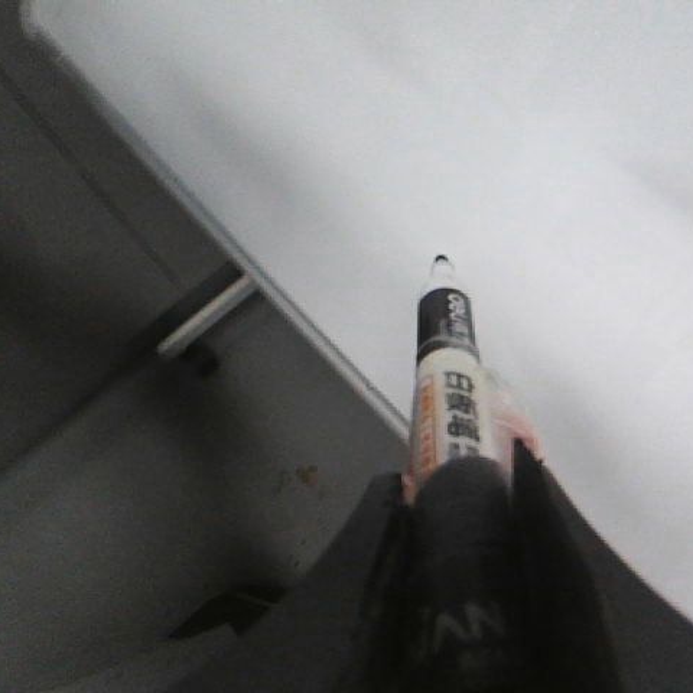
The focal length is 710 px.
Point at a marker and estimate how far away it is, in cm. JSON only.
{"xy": [451, 417], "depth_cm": 13.2}
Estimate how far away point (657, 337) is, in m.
0.339
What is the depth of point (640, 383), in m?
0.354
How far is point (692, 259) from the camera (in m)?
0.313
